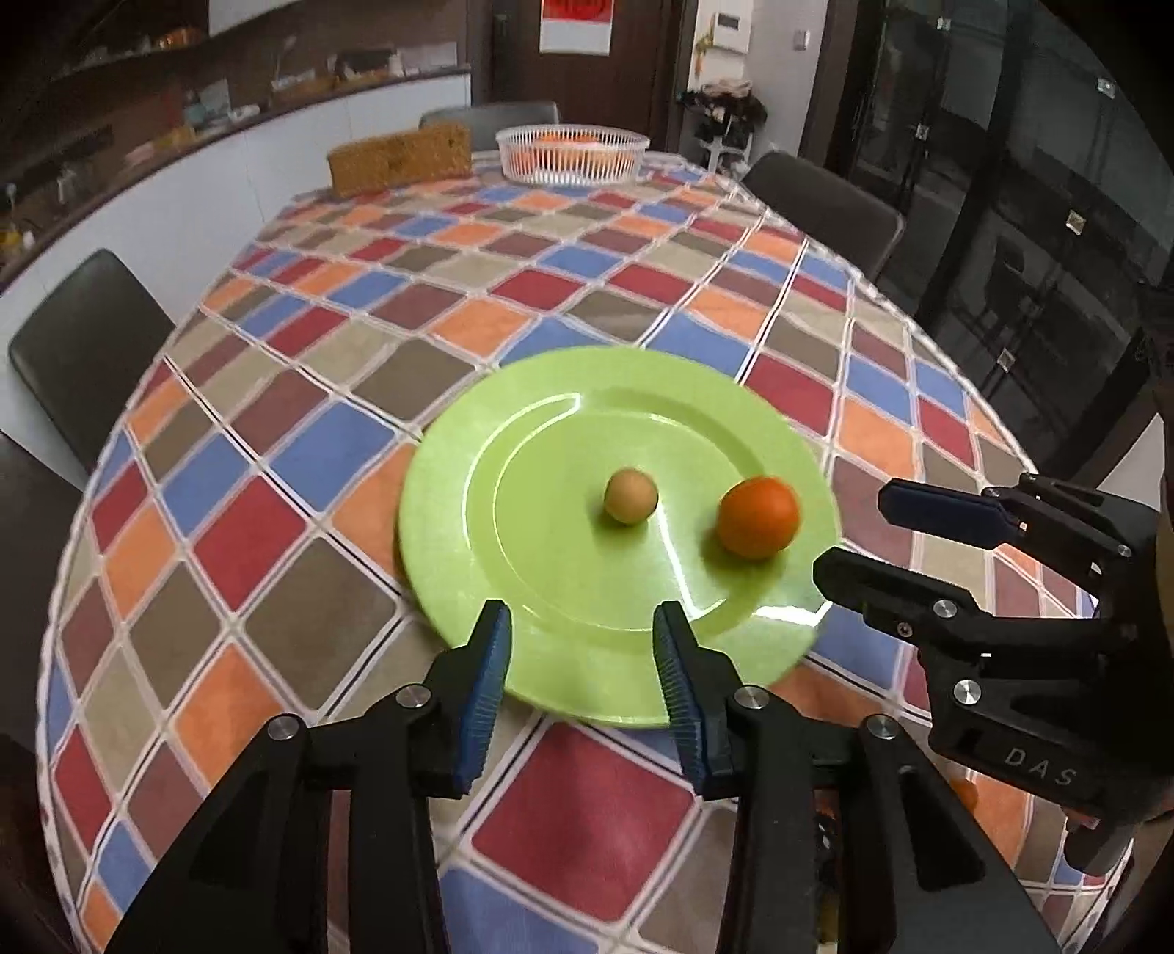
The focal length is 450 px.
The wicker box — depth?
56.4cm
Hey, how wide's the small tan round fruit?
2.6cm
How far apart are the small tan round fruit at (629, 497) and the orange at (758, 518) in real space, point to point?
5.9cm
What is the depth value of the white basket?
54.6cm
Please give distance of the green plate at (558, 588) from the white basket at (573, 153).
67.0cm
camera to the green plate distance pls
19.9cm
